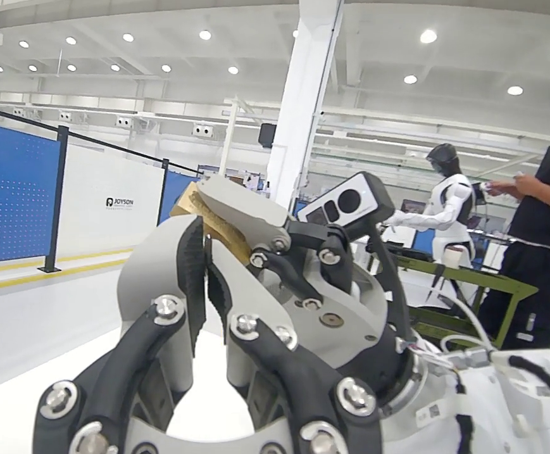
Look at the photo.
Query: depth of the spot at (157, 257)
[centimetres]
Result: 11.0cm.
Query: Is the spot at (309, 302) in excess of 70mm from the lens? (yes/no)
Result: yes
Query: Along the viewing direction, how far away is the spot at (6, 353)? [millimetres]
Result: That's 1157mm.
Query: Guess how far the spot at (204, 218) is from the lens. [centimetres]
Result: Somewhere near 15.6cm.
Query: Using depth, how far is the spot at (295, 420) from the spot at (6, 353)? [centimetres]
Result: It comes to 174.7cm.
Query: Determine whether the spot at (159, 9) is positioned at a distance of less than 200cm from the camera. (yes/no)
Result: no
